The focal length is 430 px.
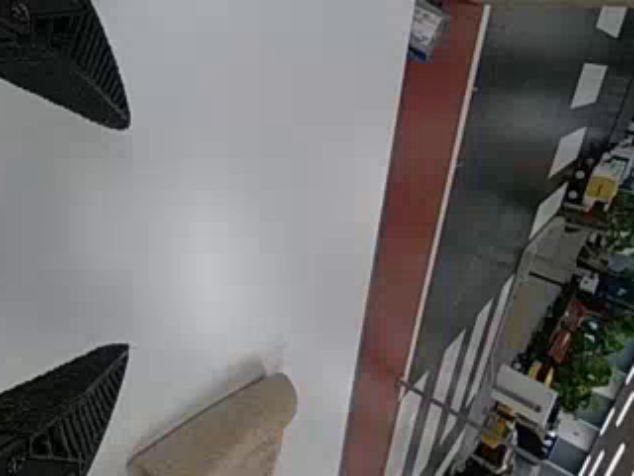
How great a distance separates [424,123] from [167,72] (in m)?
2.306

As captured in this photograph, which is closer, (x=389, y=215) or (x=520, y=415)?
(x=389, y=215)

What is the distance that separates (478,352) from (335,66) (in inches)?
242.71

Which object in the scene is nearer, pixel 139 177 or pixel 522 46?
pixel 139 177

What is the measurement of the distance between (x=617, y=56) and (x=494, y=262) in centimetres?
484.4

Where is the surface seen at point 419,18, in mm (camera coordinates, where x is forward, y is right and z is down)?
(1817, 429, -925)

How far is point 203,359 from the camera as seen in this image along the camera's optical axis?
1.355 ft

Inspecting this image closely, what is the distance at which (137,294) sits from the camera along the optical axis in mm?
331

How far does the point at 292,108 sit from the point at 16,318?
27.0cm

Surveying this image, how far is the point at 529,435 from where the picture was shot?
8.100 m

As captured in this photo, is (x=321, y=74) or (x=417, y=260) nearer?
(x=321, y=74)

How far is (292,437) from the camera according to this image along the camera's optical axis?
1.933ft

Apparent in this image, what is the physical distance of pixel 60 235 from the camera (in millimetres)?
273

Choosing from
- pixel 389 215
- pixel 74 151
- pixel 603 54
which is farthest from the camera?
pixel 603 54

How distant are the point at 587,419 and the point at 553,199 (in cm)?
775.1

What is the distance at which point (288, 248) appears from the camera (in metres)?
0.450

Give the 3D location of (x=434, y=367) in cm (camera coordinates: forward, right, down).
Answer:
(441.6, 119.4, 132.2)

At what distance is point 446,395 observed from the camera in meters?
5.219

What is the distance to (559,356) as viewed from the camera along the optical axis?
943.4 centimetres

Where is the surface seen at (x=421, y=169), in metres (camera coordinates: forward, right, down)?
(2.574, 0.614, -0.406)

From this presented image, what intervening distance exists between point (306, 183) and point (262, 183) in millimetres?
59

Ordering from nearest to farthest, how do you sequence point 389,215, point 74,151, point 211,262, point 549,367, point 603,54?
1. point 74,151
2. point 211,262
3. point 389,215
4. point 603,54
5. point 549,367

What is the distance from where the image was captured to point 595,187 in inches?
294.47
